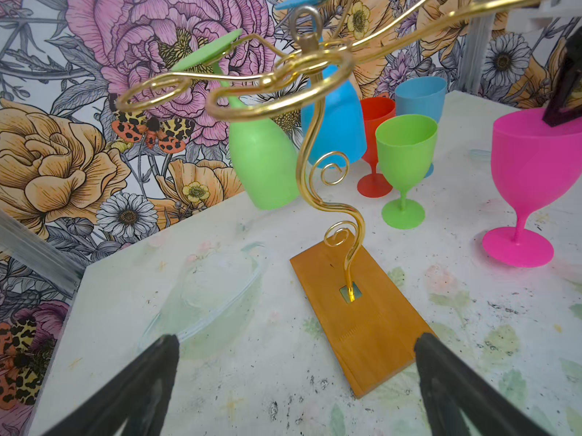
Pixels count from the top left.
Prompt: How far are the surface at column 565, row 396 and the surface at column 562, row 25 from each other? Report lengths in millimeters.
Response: The distance is about 670 mm.

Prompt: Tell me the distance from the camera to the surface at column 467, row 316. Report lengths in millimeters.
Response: Close to 321 mm.

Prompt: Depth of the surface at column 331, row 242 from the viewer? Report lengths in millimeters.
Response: The camera is 433 mm from the surface at column 331, row 242.

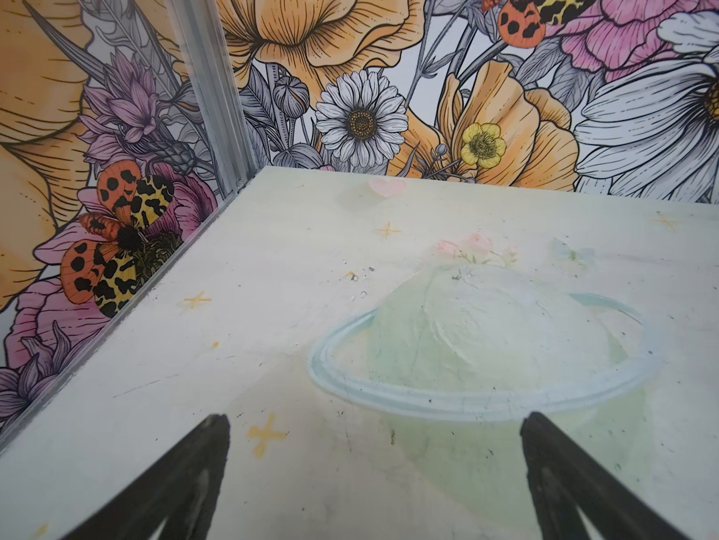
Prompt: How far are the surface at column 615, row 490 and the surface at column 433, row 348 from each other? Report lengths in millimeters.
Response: The distance is about 169 mm.

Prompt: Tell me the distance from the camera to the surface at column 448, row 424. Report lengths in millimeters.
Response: Close to 194 mm.

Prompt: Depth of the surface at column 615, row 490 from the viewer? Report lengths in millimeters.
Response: The camera is 65 mm from the surface at column 615, row 490.

